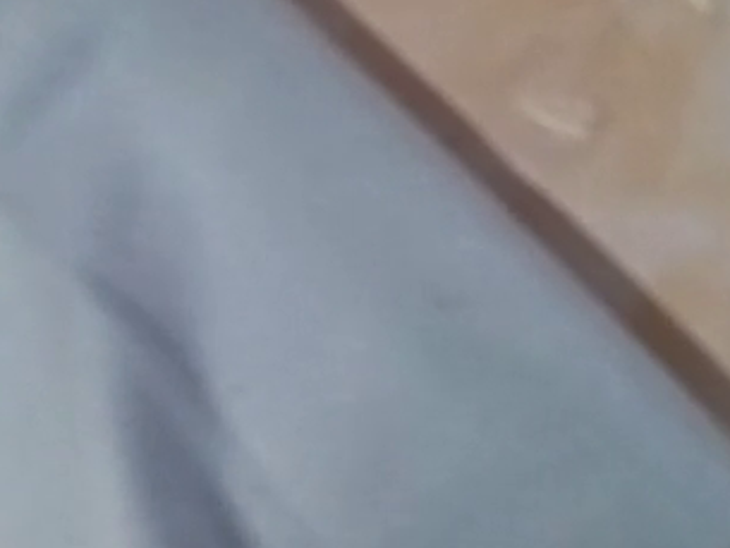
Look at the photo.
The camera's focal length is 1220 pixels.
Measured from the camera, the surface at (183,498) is 0.117 meters away.
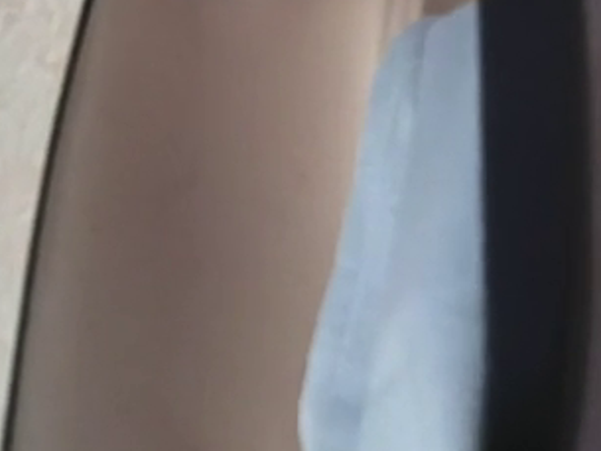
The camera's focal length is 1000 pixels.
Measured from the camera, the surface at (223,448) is 0.162 meters away.
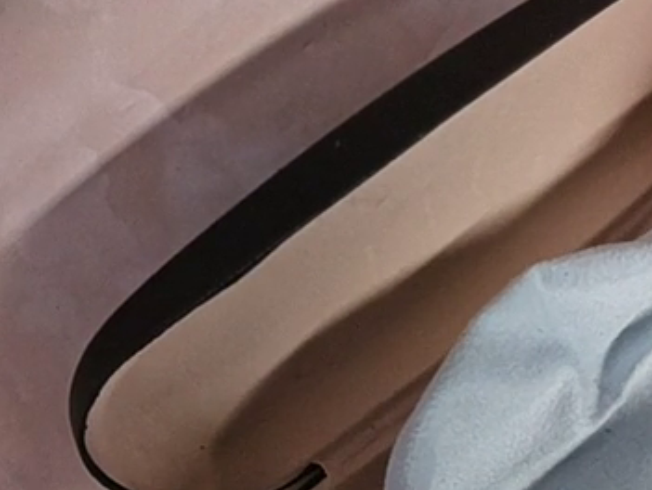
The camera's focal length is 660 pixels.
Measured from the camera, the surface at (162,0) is 0.134 meters away.
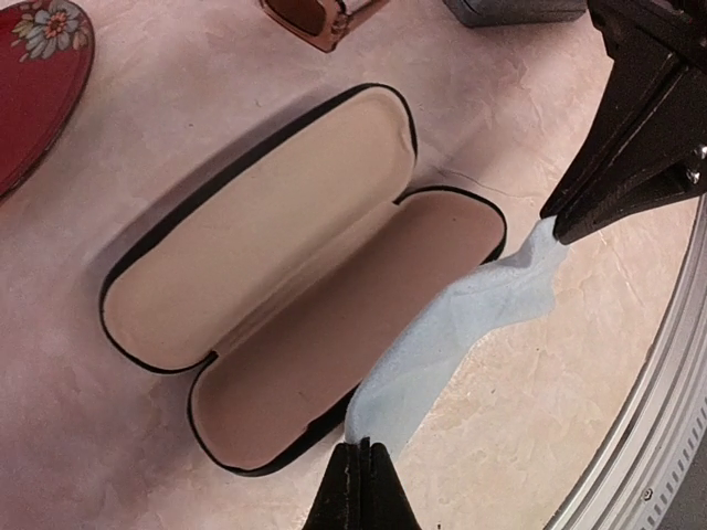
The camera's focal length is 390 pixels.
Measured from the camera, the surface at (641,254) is 0.243 meters away.
